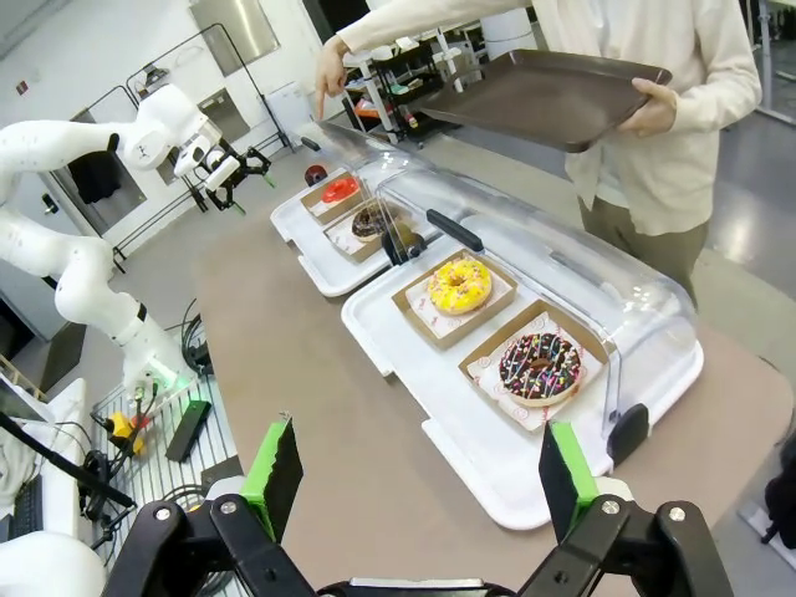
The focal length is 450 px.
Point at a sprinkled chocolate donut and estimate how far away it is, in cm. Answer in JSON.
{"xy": [540, 367], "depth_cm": 48.8}
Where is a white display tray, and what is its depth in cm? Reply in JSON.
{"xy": [488, 448], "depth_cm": 47.8}
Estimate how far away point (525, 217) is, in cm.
45.2
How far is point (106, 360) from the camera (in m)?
2.62
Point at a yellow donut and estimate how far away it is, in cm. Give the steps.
Pixel: (460, 286)
Opposite edges: (431, 300), (488, 272)
Size in the image = √((488 − 431)² + (300 − 272)²) = 64 px
True size ≈ 9.1 cm
Distance = focal length × true size / size in the image = 450 × 9.1 / 64 = 64.0 cm
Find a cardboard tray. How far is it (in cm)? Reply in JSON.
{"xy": [485, 314], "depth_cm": 59.9}
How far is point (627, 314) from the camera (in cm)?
33.9
